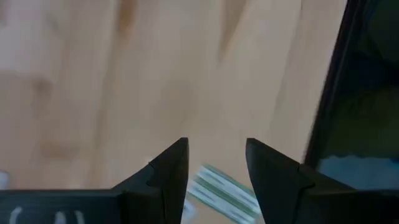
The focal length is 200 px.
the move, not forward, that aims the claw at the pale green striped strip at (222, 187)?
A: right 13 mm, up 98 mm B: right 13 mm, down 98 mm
B
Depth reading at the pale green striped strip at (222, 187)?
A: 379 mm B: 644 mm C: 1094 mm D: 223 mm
D
